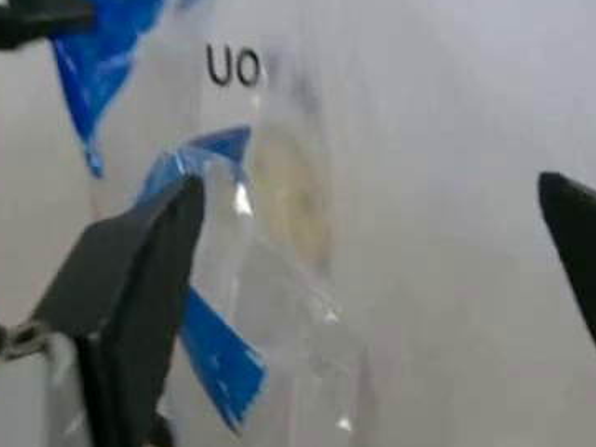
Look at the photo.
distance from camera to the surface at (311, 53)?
48.9 centimetres
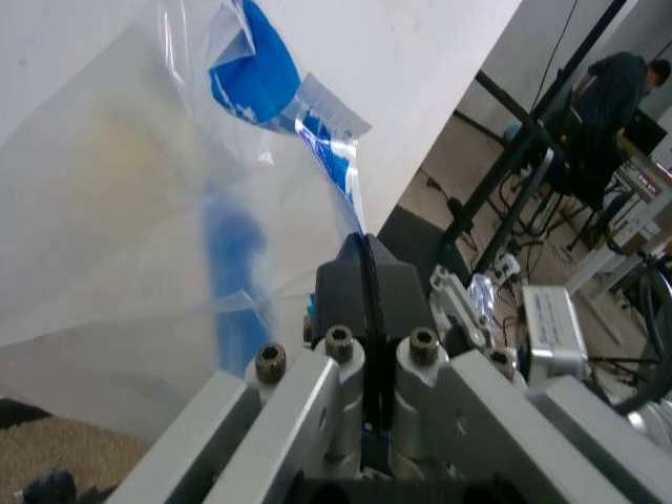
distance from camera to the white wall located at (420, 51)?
48.7 centimetres
